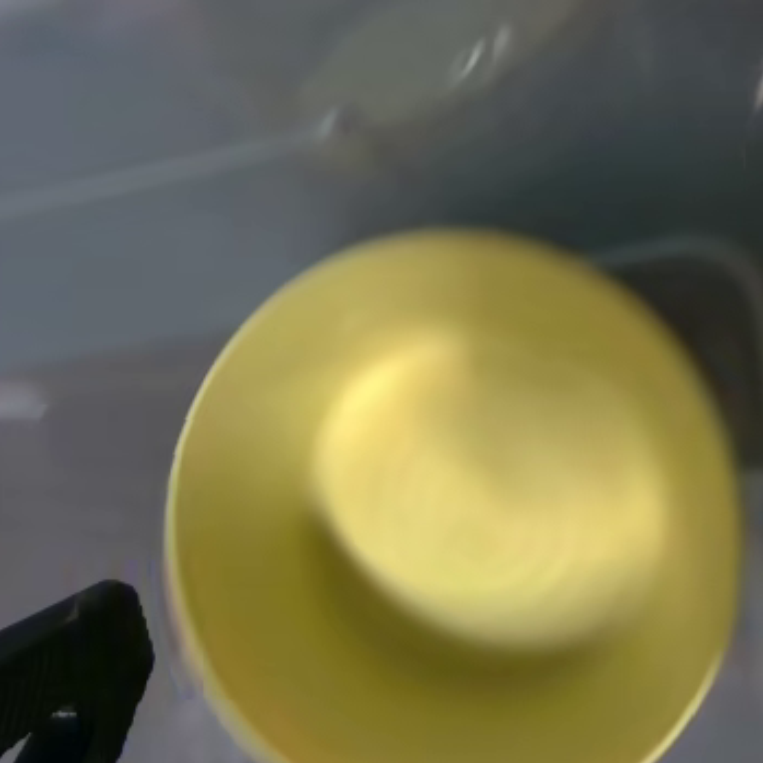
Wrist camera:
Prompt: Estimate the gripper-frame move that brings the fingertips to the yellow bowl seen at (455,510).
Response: left: 0.2 in, then down: 1.6 in, then forward: 3.7 in

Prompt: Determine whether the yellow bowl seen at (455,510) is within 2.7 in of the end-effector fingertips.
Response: no

